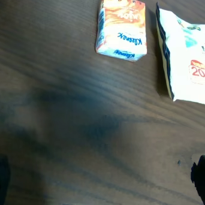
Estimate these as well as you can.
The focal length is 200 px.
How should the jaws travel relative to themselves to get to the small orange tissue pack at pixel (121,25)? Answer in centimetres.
2.3 cm to the right, then 5.0 cm up, then 15.1 cm forward
